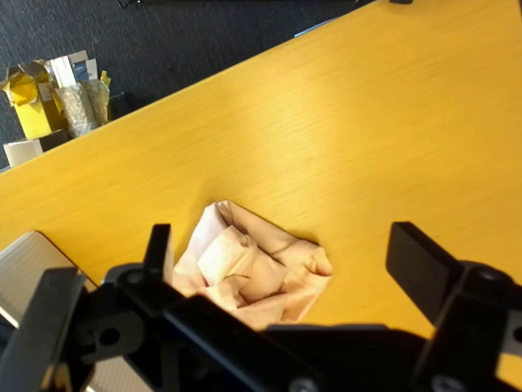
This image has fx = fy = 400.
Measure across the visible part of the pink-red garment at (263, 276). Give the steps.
True size ≈ 18.3 cm
Opposite edges: (190, 239), (313, 302)
Apparent size = √((313 - 190)² + (302 - 239)²) = 138 px
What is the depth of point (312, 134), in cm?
49.0
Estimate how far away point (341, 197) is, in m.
0.513
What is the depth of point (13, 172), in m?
0.514
